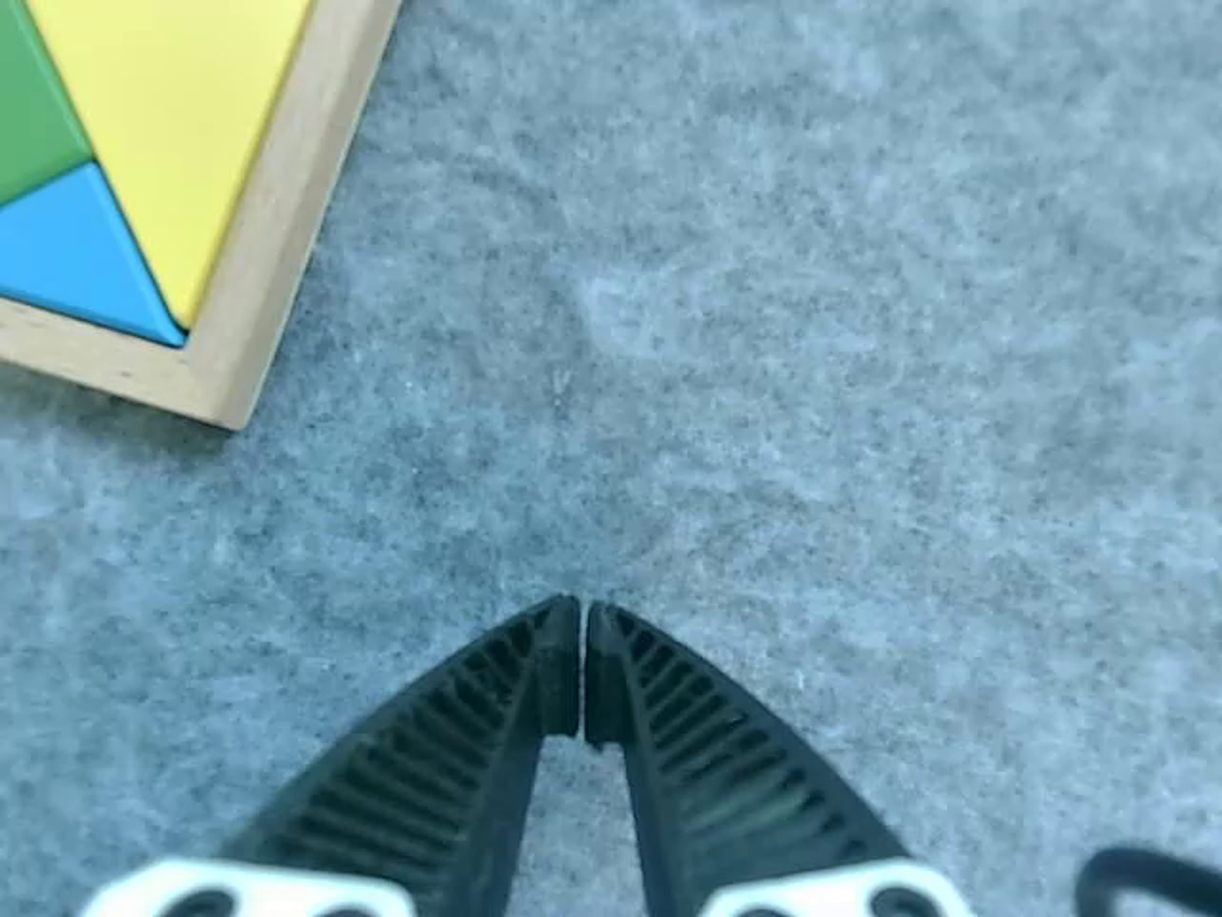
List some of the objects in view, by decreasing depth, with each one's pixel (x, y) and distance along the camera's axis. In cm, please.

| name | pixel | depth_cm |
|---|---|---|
| yellow puzzle piece | [174, 100] | 13.7 |
| wooden tangram puzzle tray | [168, 169] | 13.5 |
| green puzzle piece | [42, 138] | 13.5 |
| blue triangle puzzle piece | [67, 245] | 13.3 |

